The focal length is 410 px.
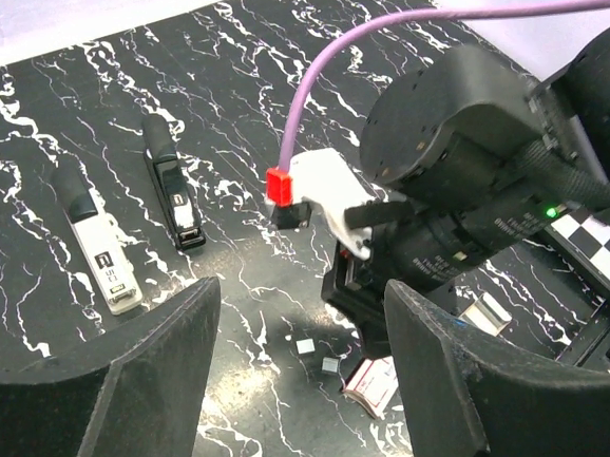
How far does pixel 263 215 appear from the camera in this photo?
48.1cm

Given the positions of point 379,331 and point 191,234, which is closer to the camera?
point 379,331

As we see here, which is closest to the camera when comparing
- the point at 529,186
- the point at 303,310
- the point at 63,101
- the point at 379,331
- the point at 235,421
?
the point at 529,186

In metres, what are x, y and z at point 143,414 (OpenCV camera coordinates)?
(-0.031, 0.036, 0.079)

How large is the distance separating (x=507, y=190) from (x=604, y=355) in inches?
14.80

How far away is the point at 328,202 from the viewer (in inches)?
9.78

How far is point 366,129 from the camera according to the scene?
0.701 ft

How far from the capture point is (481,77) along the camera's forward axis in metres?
0.172

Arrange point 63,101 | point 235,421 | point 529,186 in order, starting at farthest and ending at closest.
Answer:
point 63,101 > point 235,421 > point 529,186

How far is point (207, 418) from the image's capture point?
1.184 feet

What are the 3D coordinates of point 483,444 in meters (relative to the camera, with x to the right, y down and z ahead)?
(0.030, 0.036, 0.068)

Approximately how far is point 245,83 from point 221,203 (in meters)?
0.208

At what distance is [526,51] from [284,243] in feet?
1.960

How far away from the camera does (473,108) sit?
0.540 ft

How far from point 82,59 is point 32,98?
9.2 cm

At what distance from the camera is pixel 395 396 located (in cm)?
39.7

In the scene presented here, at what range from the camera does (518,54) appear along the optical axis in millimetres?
738

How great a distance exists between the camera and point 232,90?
581mm

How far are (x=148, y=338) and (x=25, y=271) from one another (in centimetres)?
39.9

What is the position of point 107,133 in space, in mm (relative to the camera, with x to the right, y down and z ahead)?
(-243, -116, 508)

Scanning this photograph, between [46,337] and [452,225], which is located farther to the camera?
[46,337]

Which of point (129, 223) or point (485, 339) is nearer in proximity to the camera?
point (485, 339)

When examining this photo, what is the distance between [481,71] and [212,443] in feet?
1.131
